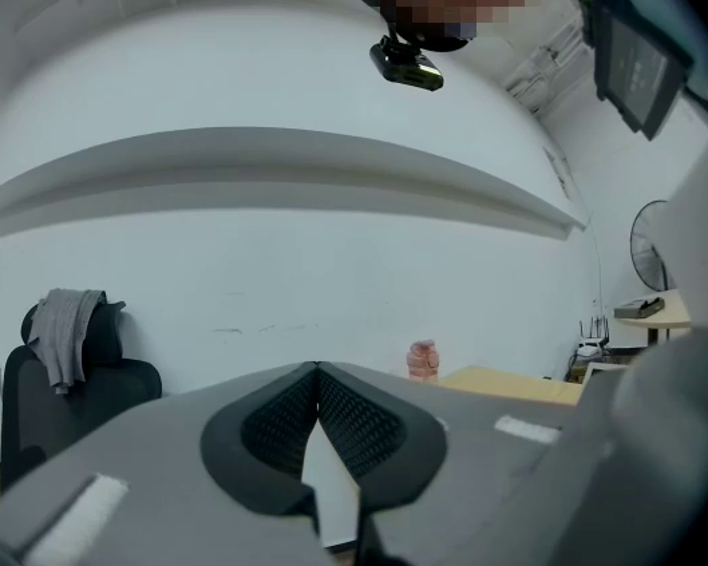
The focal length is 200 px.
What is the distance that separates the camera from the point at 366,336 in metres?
0.60

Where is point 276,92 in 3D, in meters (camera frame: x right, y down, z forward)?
(-0.207, -0.556, 0.416)

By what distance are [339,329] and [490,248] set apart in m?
0.83

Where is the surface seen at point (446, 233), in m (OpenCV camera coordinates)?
(0.378, -0.196, 0.785)

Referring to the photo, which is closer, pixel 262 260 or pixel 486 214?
pixel 262 260

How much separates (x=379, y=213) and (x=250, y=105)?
1.710 ft

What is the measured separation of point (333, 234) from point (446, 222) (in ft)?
1.63

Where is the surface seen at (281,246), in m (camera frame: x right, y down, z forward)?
(-0.203, -0.102, 0.538)

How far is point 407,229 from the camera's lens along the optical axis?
711mm

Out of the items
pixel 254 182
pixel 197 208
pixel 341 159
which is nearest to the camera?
pixel 197 208

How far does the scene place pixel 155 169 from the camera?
394 millimetres

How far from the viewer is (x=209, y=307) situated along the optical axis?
44.5cm

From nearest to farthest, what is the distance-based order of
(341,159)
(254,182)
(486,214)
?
(254,182) → (341,159) → (486,214)

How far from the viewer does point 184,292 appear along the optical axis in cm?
42.2

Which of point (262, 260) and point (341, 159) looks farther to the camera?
point (341, 159)

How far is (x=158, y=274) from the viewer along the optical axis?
1.298 feet

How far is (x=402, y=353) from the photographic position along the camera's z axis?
63.8 cm

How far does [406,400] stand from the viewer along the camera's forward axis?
0.249 ft

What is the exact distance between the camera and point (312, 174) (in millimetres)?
602

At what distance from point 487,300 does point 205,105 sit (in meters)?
1.24

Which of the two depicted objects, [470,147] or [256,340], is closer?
[256,340]

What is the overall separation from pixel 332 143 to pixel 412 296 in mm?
541

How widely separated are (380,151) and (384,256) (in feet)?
1.10
